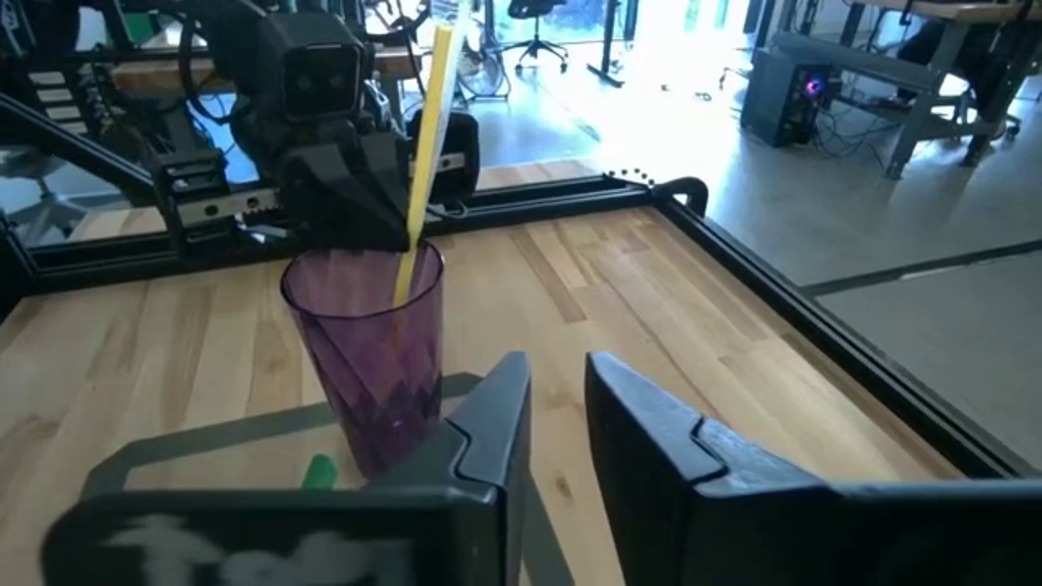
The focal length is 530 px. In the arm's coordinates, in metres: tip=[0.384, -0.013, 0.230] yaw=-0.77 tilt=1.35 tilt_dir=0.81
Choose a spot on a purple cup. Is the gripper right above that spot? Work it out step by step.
Purple cup: pixel (370, 339)
Spot straight below the gripper: below the image
Gap right in the image ~ -0.091 m
Gap up in the image ~ 0.134 m
Image right, in the arm's axes = (cos(yaw), sin(yaw)) = (cos(-0.77), sin(-0.77)) = (0.718, -0.696)
Image up, in the arm's axes = (-sin(yaw), cos(yaw)) = (0.696, 0.718)
Move = gap right * image right + gap up * image up = -0.091 * (0.718, -0.696) + 0.134 * (0.696, 0.718) = (0.028, 0.160) m
New position = tip + move = (0.384, -0.013) + (0.028, 0.160) = (0.412, 0.147) m
Length of the move = sqrt(0.028**2 + 0.160**2) = 0.162 m
Lined up (within 0.02 m)? 0.162 >= 0.02, so no
